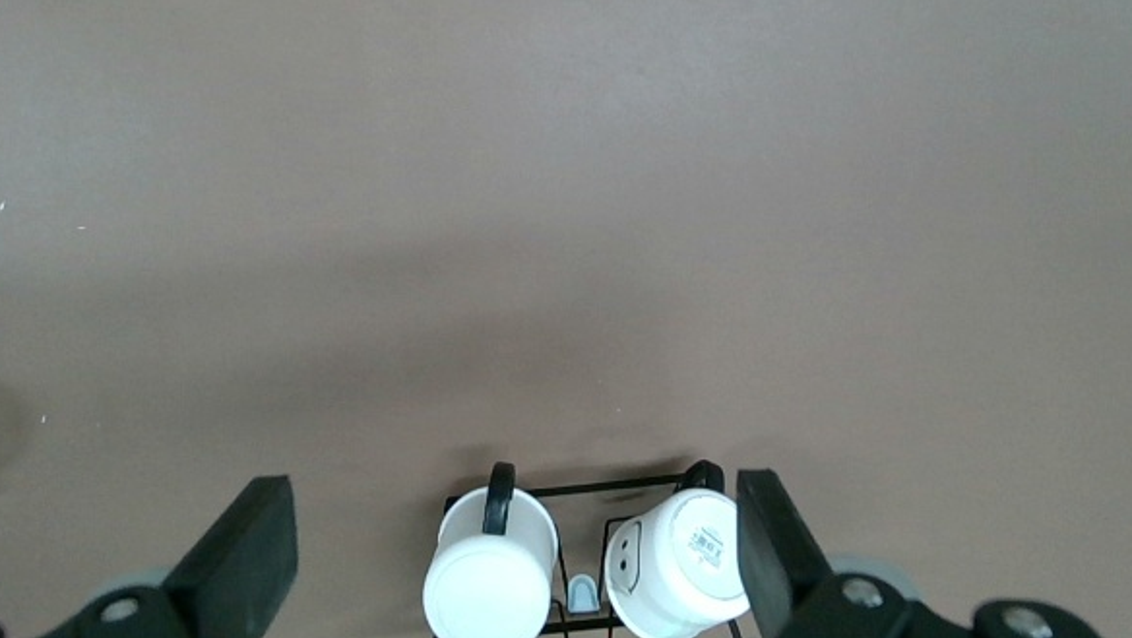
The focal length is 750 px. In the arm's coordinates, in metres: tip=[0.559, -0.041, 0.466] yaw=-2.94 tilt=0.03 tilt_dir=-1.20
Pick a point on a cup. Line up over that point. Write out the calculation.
Cup: pixel (491, 573)
Going straight down, the gripper lands at: (551, 235)
Offset right in the picture ≈ -0.045 m
Offset up in the picture ≈ -0.226 m
Picture right, in the arm's axes = (cos(yaw), sin(yaw)) = (cos(-2.94), sin(-2.94)) = (-0.980, -0.200)
Picture up, in the arm's axes = (-sin(yaw), cos(yaw)) = (0.200, -0.980)
Move = offset right × picture right + offset up × picture up = -0.045 × (-0.980, -0.200) + (-0.226) × (0.200, -0.980) = (-0.001, 0.230) m
Goal = tip + move = (0.559, -0.041) + (-0.001, 0.230) = (0.558, 0.189) m
Length of the move = √((-0.001)² + 0.230²) = 0.230 m
Lined up before moving (within 0.02 m)? 0.230 ≥ 0.02, so no
